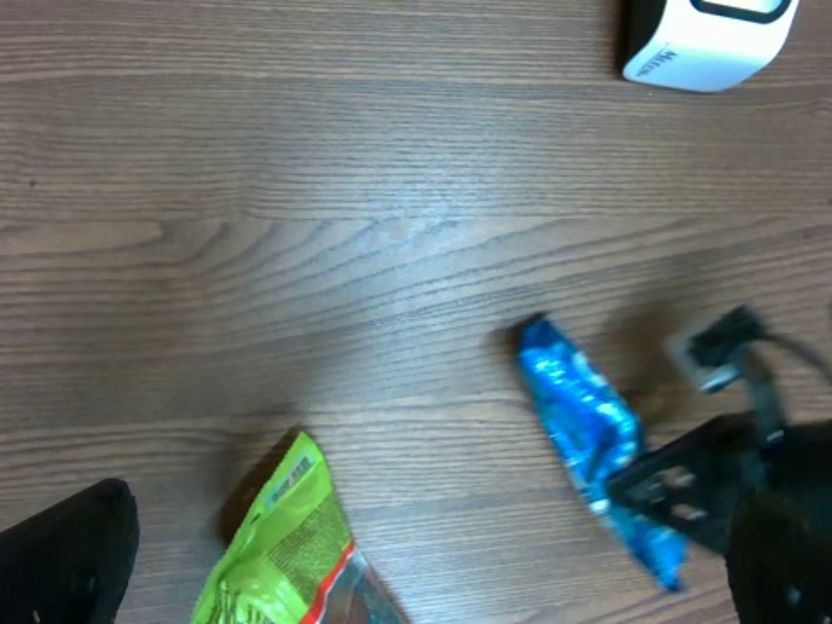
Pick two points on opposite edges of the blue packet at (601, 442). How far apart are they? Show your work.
True size ≈ 19.3 cm
Opposite edges: (532, 317), (680, 585)
Size in pixels = √((680 − 532)² + (585 − 317)²) = 306 px
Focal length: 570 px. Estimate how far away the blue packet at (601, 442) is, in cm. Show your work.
Depth = focal length × true size ÷ size in pixels = 570 × 19.3 ÷ 306 = 36.0 cm
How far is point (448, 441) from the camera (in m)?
0.387
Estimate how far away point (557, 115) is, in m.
0.391
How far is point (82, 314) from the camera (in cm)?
33.2
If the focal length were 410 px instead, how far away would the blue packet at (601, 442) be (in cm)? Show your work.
Depth = focal length × true size ÷ size in pixels = 410 × 19.3 ÷ 306 = 25.9 cm
